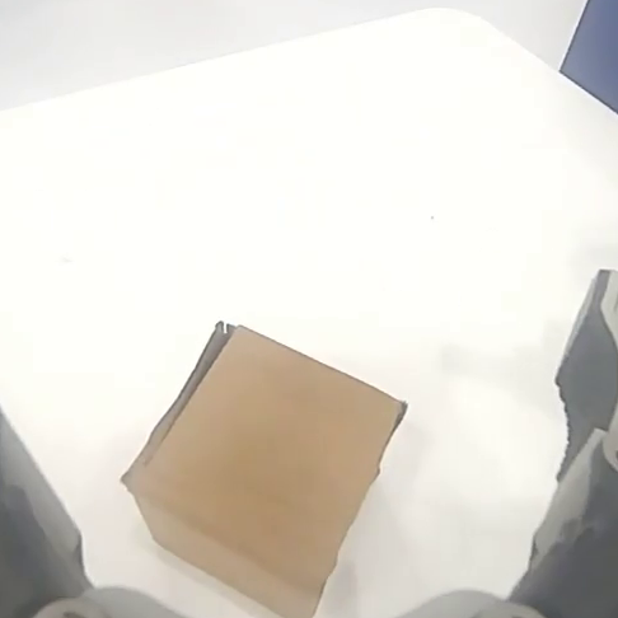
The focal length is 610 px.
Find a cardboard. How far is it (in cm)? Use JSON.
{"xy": [252, 476], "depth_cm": 23.0}
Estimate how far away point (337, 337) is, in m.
0.37
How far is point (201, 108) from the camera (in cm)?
51.2
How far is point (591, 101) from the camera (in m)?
0.54
